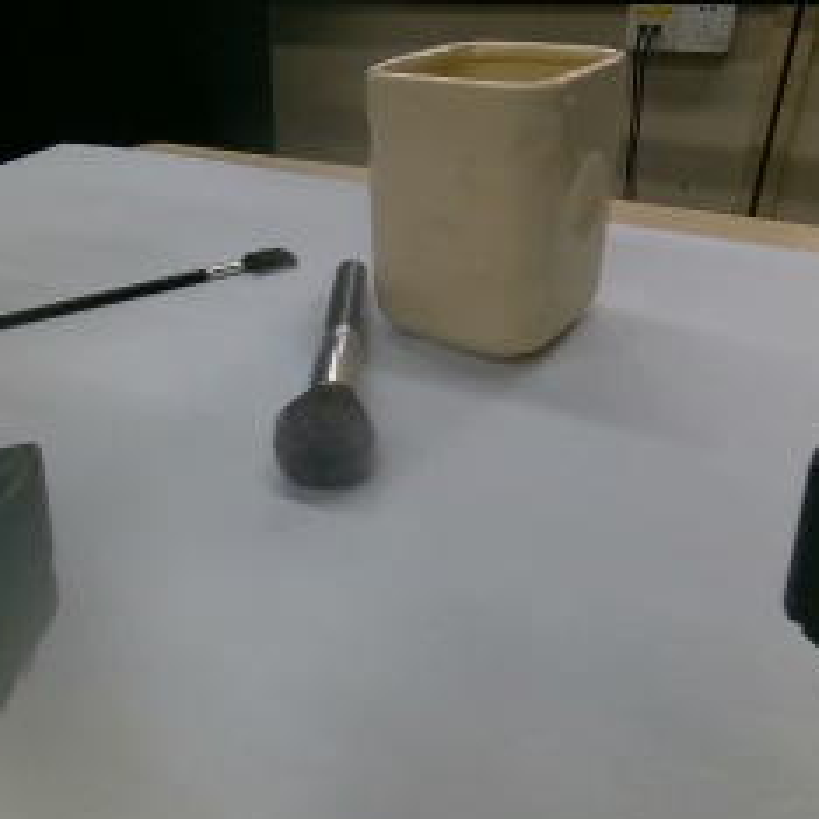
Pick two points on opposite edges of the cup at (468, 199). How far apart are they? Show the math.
True size ≈ 9.3 cm
Opposite edges: (372, 199), (607, 199)
Size in the image = 607 − 372 = 235 px
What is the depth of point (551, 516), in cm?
23.6
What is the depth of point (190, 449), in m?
0.278
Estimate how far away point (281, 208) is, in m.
0.492
